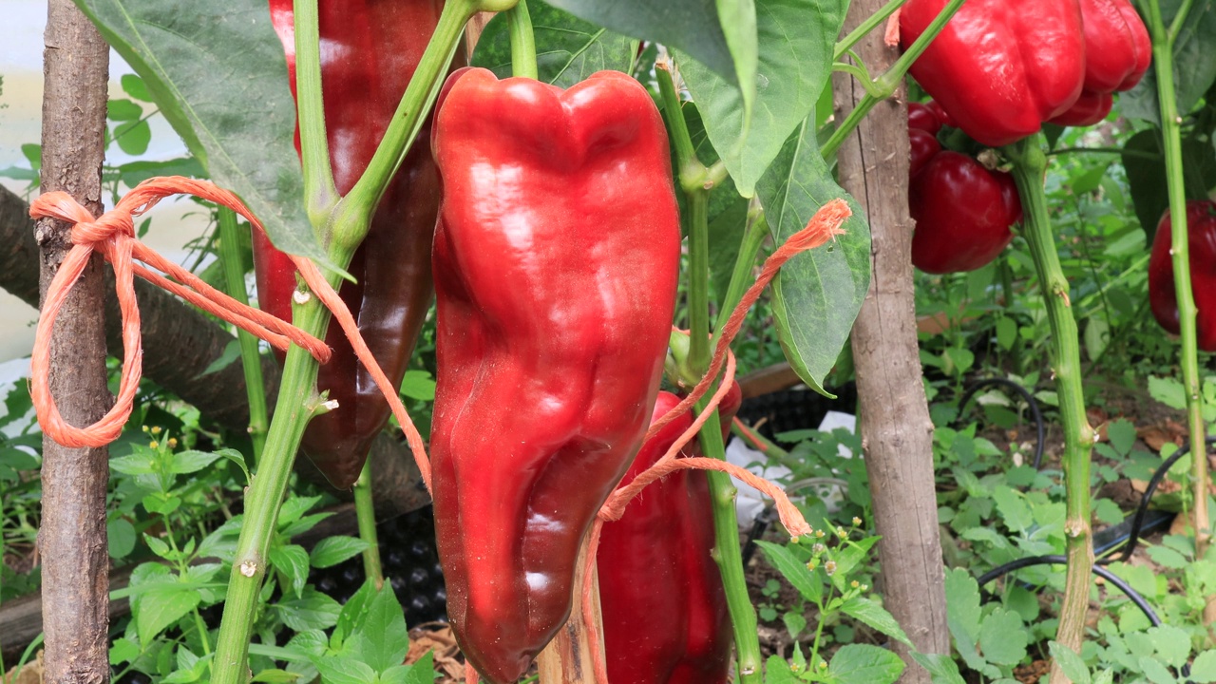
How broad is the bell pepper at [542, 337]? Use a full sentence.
The physical width of the bell pepper at [542, 337] comes out to 60 mm.
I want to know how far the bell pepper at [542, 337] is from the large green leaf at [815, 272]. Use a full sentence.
The 3D distance between the bell pepper at [542, 337] and the large green leaf at [815, 272] comes to 113 mm.
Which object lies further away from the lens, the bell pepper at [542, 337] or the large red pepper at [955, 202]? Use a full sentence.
Out of the bell pepper at [542, 337] and the large red pepper at [955, 202], the one further from the camera is the large red pepper.
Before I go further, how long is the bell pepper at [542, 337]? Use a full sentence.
Physically, the bell pepper at [542, 337] is about 161 mm in length.
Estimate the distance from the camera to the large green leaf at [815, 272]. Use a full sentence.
The distance between the camera and the large green leaf at [815, 272] comes out to 462 mm.
